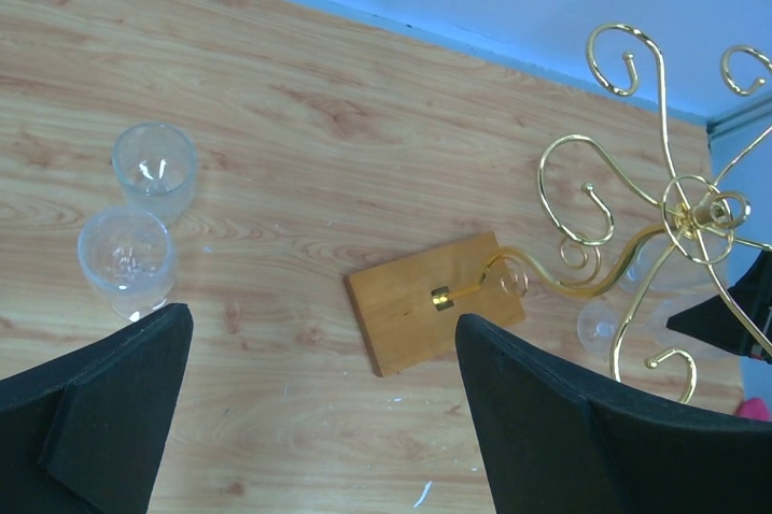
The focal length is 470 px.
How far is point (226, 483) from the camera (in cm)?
45.9
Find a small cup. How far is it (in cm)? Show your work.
Location: (126, 250)
Endpoints: (91, 285), (168, 234)
Span in the image = sqrt((168 - 91)^2 + (285 - 234)^2) = 92 px
True span ≈ 5.9 cm
Distance = focal length * true span / span in the image = 470 * 5.9 / 92 = 30.1 cm
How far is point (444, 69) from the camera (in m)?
0.66
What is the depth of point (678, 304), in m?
0.50
